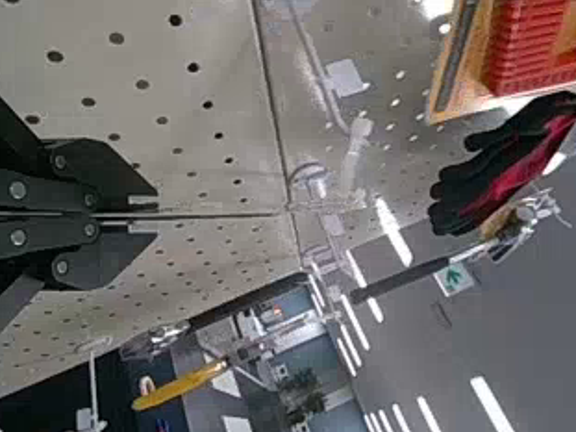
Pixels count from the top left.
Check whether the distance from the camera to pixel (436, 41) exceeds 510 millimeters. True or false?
False

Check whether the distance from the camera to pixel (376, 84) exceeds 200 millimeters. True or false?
True

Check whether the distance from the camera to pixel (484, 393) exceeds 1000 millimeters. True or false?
True

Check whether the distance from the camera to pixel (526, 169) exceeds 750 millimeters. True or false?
False

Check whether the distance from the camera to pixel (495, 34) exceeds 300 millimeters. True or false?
False

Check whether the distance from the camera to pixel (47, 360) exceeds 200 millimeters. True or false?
True

